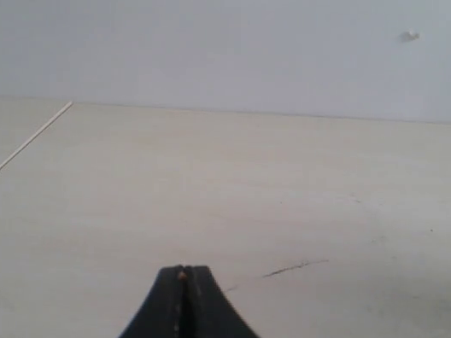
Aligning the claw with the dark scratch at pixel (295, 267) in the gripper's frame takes 0.107 metres to the right and 0.136 metres down.
